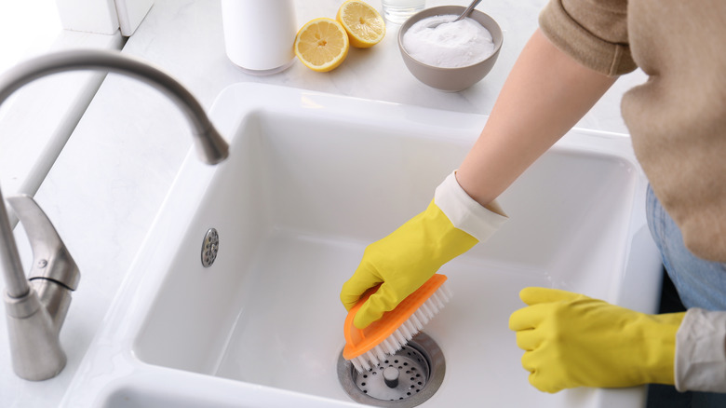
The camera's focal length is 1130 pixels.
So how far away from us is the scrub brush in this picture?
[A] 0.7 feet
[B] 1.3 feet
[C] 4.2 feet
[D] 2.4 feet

[C]

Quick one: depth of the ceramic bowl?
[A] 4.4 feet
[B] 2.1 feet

[A]

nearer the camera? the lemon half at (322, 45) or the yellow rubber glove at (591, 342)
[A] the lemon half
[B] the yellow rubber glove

[B]

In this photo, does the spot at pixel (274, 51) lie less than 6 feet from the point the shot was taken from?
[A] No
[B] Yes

[B]

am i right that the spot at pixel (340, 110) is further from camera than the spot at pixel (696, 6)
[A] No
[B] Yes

[B]

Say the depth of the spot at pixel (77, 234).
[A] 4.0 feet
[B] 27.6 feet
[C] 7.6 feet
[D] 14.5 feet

[A]

